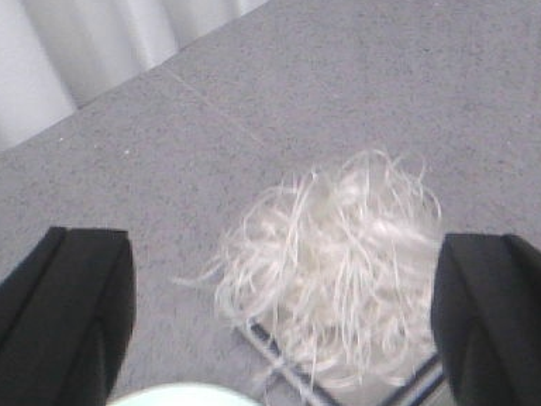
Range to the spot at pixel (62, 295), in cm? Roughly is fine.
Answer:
10 centimetres
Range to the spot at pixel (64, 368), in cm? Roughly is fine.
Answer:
8 centimetres
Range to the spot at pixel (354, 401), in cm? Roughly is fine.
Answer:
42 centimetres
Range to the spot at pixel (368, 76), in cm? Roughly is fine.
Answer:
68 centimetres
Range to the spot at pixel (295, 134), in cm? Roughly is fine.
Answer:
64 centimetres
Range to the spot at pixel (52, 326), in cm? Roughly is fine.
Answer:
9 centimetres
